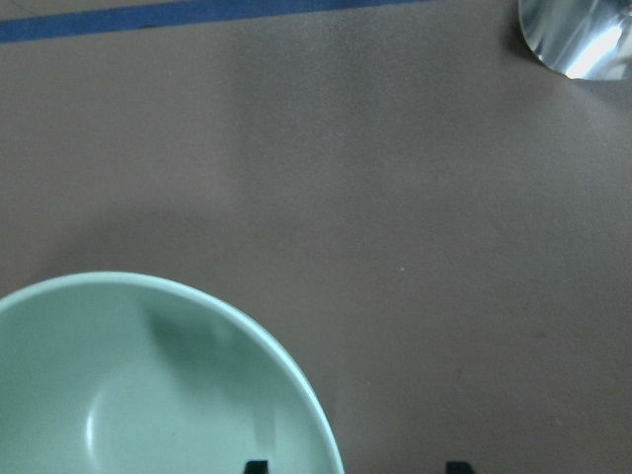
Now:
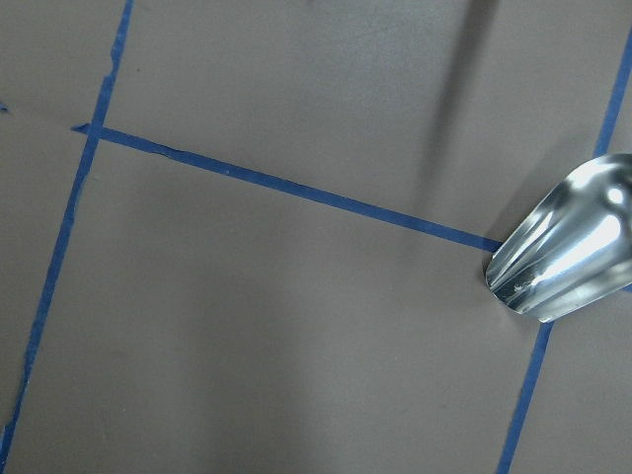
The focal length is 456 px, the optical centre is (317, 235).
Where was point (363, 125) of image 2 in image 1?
out of view
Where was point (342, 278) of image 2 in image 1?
[243, 151]
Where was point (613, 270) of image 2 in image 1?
out of view
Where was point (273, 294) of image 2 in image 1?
[125, 228]
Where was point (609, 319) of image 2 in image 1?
out of view
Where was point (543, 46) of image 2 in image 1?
out of view
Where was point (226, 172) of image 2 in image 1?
out of view
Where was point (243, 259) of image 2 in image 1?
[51, 182]
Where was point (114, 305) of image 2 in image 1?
out of view
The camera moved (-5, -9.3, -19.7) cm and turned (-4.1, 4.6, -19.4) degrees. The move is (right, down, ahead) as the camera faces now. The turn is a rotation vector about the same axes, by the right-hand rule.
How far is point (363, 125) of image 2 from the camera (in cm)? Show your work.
In image 1: out of view, so can't triangulate
Estimated depth ≈ 37.3 cm
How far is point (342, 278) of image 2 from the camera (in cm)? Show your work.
In image 1: (243, 151)
Lens distortion: small
Without the rotation = (243, 151) rotated by (4.1, -4.6, 19.4) degrees = (243, 89)
Parallax in y = 89 - 278 = -189 px
Pixels from centre = 89 - 235 = -146 px
Depth = (focal length · move down - pixels from centre · move ahead) / parallax = (456 · (-9.3) - (-146) · (-19.7)) / (-189) = (-4240.8 - 2876.2) / (-189) = -7117 / (-189) = 37.7 cm
